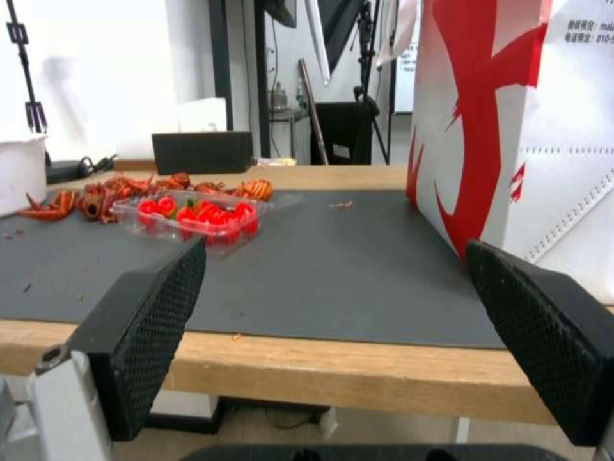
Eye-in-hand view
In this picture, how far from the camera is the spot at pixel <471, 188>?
283 millimetres.

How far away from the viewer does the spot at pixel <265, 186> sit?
About 515 millimetres.

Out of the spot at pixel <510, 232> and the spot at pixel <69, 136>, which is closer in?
It's the spot at pixel <510, 232>.

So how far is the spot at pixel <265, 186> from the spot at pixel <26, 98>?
I'd say 858 millimetres.

